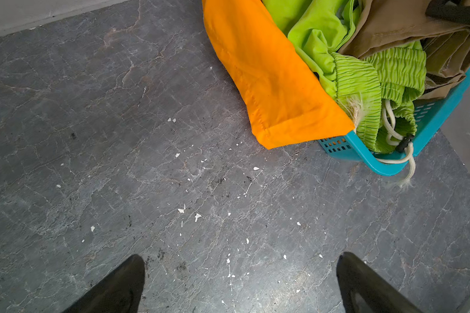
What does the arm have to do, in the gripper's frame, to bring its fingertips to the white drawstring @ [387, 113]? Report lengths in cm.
Right: 19 centimeters, then up: 2 centimeters, then forward: 18 centimeters
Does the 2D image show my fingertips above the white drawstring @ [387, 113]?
No
